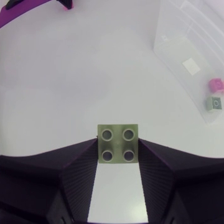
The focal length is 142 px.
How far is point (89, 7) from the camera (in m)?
0.370
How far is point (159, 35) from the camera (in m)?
0.260
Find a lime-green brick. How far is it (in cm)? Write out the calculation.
Pixel: (117, 144)
Edges: (117, 124), (118, 163)
Apparent span = sqrt((118 - 117)^2 + (163 - 124)^2) = 39 px
Actual span: about 2.9 cm
Distance = focal length * actual span / apparent span = 142 * 2.9 / 39 = 10.6 cm
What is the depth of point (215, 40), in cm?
13.7
